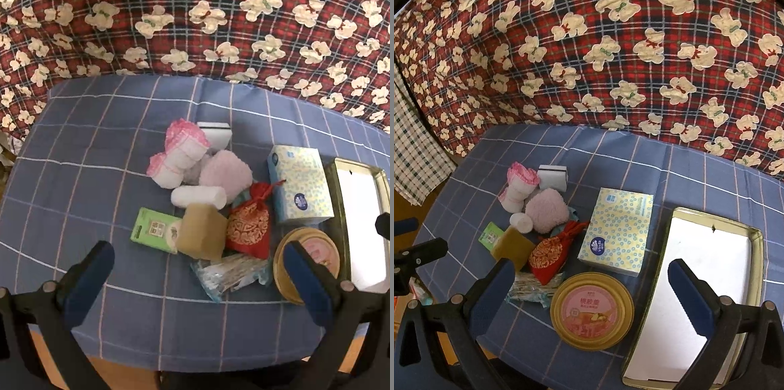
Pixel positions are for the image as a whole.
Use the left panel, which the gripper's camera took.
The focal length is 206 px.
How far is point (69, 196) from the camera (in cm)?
30.1
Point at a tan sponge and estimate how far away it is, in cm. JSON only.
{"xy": [202, 232], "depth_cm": 24.8}
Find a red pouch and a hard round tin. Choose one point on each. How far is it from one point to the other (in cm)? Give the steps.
Red pouch: at (249, 229), depth ≈ 26.5 cm
Hard round tin: at (323, 253), depth ≈ 25.1 cm
Difference across the image ≈ 12.4 cm
Depth difference = 26.5 - 25.1 = 1.4 cm
Straight-line distance = √(difference across the image² + depth difference²) = √(12.4² + 1.4²) = 12.5 cm
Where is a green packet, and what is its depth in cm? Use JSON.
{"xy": [155, 230], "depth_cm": 27.4}
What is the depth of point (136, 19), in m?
0.29
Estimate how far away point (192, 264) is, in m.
0.28
